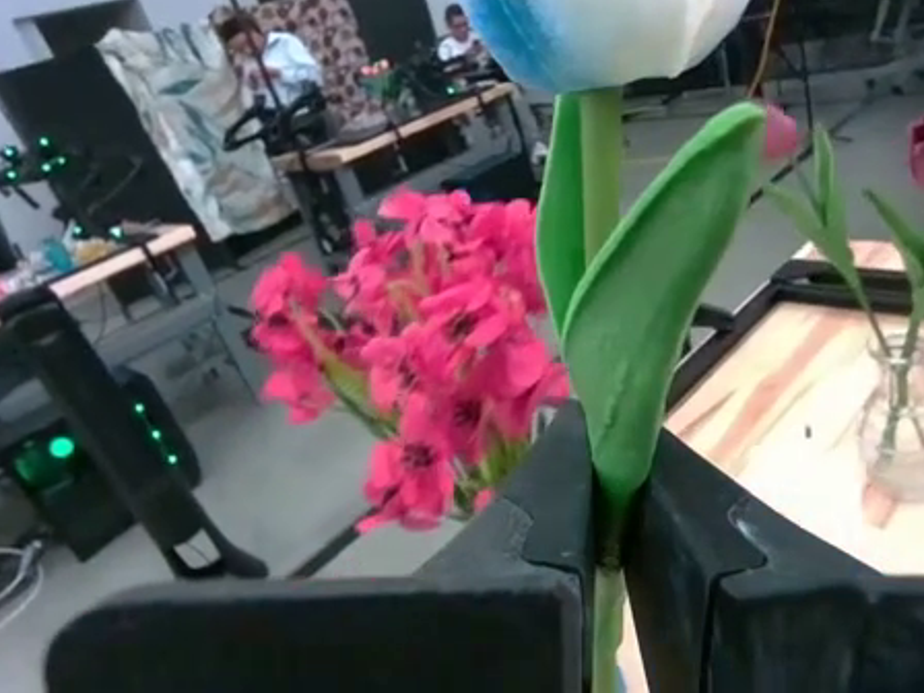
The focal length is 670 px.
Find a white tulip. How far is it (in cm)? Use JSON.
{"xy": [597, 11], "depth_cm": 7.4}
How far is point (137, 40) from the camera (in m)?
3.33
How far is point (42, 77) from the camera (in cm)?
318.8
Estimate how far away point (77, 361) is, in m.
1.52
